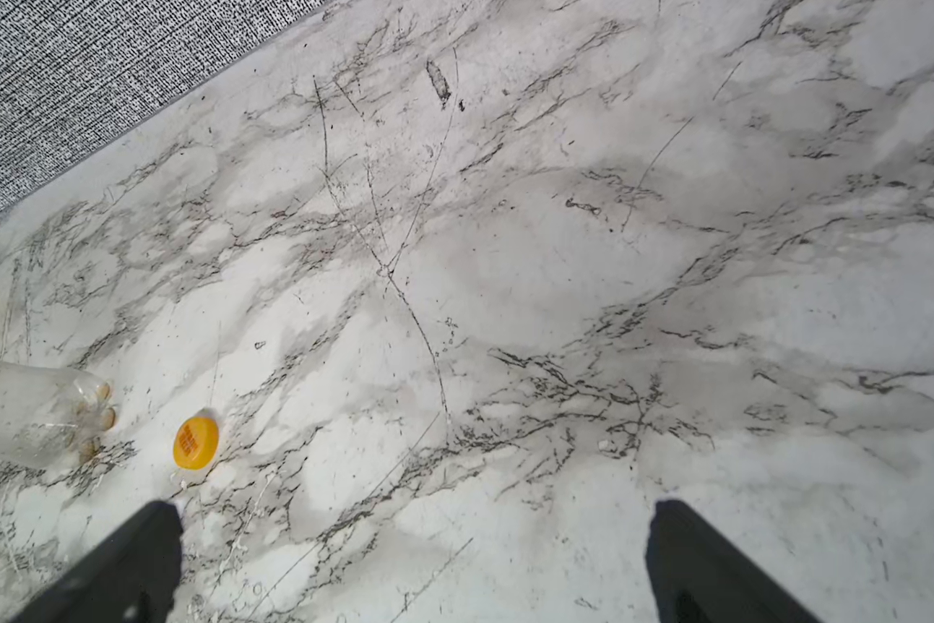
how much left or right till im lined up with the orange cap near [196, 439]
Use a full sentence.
In the left-right direction, the orange cap near [196, 439] is displaced from the claw by 14.0 centimetres to the left.
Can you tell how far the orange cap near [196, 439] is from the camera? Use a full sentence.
The z-distance from the camera to the orange cap near [196, 439] is 29.7 centimetres.
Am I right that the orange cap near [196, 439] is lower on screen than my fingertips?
No.
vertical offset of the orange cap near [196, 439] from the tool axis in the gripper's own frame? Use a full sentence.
The up/down offset of the orange cap near [196, 439] from the tool axis, in gripper coordinates, is 13.7 centimetres down.
